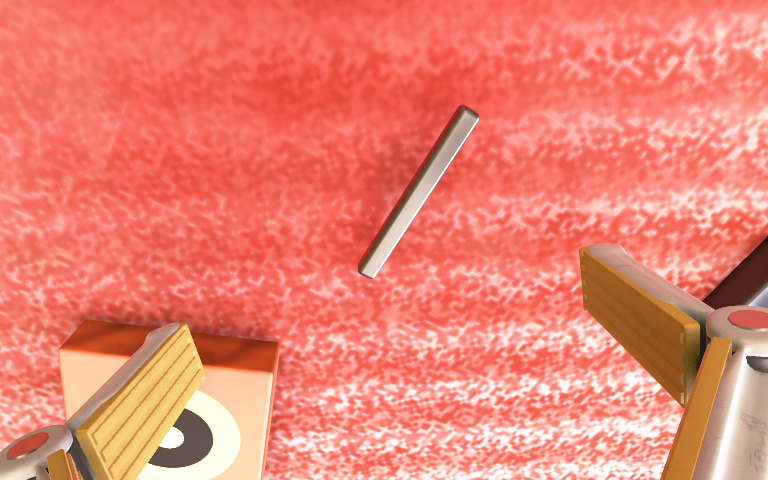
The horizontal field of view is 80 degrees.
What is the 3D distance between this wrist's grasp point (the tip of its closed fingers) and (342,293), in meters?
0.047

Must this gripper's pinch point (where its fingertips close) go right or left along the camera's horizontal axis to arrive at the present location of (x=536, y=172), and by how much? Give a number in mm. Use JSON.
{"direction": "right", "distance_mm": 64}

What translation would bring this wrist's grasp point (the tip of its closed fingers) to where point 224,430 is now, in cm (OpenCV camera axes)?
(-7.5, 6.2, 4.5)

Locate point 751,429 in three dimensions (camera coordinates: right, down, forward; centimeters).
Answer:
(6.7, 3.4, 8.3)

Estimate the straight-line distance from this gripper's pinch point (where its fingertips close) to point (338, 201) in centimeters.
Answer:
5.3

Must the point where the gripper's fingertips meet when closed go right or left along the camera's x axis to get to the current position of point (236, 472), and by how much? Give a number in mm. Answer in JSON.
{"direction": "left", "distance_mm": 73}

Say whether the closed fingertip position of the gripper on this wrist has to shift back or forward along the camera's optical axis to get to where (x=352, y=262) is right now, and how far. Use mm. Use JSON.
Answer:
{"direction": "forward", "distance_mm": 36}

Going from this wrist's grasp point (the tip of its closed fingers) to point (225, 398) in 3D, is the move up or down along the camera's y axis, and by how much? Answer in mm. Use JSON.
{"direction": "down", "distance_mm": 44}

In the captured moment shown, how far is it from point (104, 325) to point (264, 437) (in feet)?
0.297

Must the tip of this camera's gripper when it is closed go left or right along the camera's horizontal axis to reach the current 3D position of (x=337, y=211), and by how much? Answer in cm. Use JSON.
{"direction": "left", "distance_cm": 2.0}

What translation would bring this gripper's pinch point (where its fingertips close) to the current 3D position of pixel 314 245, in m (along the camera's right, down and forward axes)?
(-0.031, -0.025, 0.031)

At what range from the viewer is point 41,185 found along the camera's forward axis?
184mm

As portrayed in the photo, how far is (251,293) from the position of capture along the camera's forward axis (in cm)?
21.0

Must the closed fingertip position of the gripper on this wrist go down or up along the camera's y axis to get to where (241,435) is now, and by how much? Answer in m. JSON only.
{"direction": "down", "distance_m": 0.065}

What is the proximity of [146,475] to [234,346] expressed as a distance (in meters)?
0.082

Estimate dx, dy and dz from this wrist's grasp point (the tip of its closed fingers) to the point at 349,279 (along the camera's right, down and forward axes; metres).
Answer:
(-0.016, -0.009, 0.040)

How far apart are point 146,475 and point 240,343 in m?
0.083

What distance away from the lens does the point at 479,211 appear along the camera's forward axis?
199 mm

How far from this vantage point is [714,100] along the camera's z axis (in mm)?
184

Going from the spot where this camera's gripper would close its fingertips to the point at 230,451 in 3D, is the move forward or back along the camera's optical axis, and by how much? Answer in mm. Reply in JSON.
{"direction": "forward", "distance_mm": 51}
